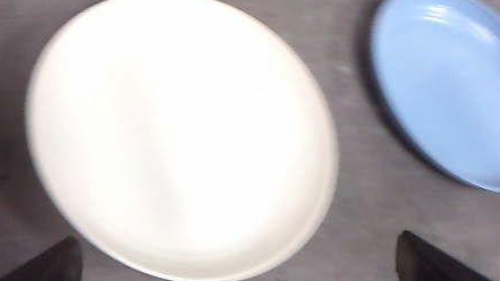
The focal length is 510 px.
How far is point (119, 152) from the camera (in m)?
0.335
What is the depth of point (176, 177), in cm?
34.3
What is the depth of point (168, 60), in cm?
37.5
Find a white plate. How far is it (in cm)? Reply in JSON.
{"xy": [181, 136], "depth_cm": 35.7}
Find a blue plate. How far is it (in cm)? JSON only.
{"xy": [467, 87], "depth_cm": 48.1}
